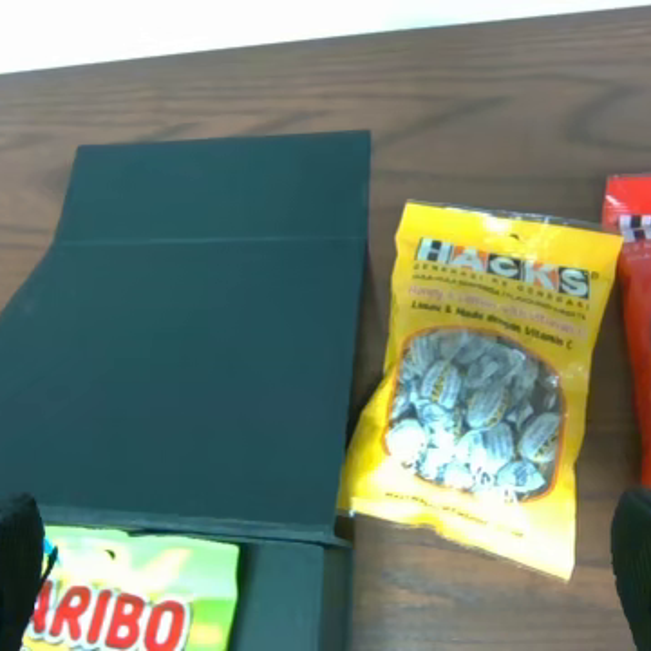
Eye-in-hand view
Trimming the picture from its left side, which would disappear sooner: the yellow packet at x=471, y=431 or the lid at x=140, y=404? The lid.
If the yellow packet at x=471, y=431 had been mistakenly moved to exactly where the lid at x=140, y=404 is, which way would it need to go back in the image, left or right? Right.
